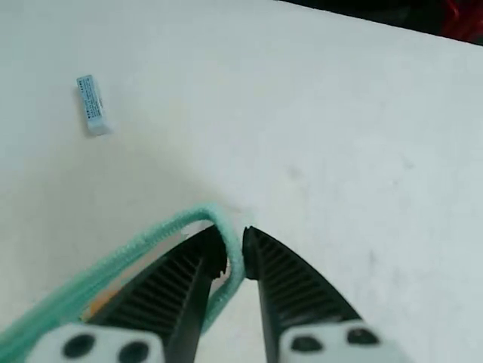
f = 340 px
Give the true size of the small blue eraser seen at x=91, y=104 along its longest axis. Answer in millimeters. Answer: That's around 63 mm.
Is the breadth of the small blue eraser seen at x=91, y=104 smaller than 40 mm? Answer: yep
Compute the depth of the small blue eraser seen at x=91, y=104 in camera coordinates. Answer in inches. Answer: 13.3 in from the camera.
